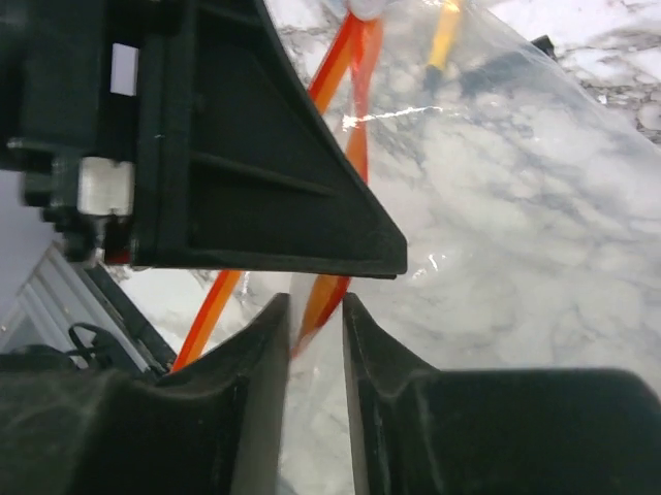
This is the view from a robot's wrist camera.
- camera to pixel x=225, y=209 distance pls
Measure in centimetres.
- Its depth is about 10.2 centimetres.
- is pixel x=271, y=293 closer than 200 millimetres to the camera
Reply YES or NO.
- NO
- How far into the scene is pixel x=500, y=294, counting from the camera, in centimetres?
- Depth: 30.5 centimetres.
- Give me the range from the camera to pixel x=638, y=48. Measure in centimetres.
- That's 31.5 centimetres.
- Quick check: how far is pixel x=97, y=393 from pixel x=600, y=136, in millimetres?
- Around 368 millimetres, point to point.
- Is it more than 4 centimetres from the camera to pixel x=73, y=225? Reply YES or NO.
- YES
